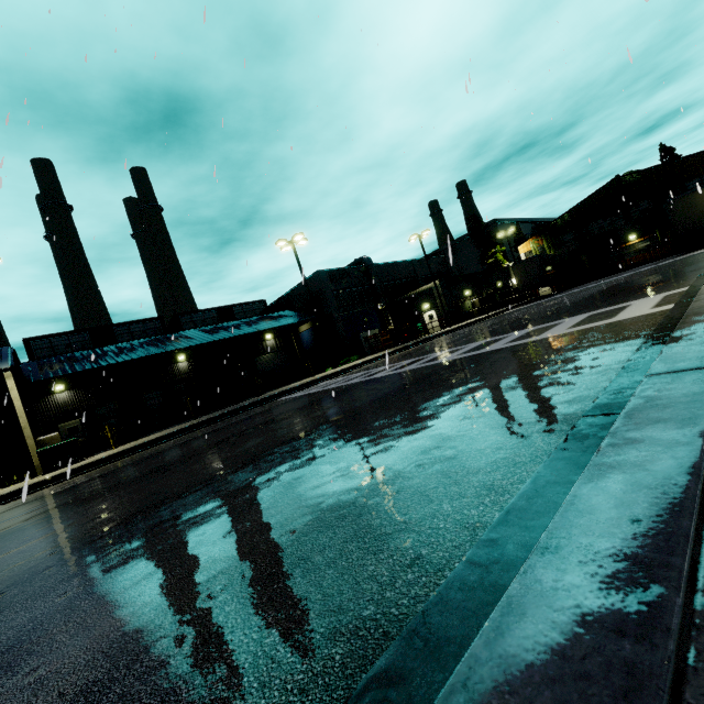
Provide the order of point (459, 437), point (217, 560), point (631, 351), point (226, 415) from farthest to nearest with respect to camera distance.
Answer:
point (226, 415) > point (631, 351) > point (459, 437) > point (217, 560)

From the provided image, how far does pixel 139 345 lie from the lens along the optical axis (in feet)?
97.2

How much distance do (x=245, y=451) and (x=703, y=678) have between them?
18.9 ft

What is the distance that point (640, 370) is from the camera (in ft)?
9.50

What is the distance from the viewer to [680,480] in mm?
1051

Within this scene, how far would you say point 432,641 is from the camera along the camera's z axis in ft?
3.44

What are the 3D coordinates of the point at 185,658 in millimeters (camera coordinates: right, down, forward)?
(-682, 1254, 1440)

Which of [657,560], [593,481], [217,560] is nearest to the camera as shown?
[657,560]

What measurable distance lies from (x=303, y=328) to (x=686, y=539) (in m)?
41.2

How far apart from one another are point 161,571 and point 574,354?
502 centimetres

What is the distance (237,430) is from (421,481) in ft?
25.9

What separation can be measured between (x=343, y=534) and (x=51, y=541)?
4.25 m

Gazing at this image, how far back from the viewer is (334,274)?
125ft

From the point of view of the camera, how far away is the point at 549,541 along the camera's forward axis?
98 cm

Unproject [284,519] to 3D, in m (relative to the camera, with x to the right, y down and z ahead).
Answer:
(-0.48, 1.19, 2.49)

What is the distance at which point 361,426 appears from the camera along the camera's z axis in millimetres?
4703

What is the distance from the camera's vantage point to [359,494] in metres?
2.49

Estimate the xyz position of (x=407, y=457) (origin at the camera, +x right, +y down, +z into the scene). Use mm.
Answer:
(461, 872, 2922)

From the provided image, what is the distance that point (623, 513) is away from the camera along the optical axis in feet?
3.26

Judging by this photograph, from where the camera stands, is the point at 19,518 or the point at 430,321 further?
the point at 430,321

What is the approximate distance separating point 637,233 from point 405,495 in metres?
51.0

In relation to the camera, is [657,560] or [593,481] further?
[593,481]

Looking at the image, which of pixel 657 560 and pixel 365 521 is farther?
pixel 365 521
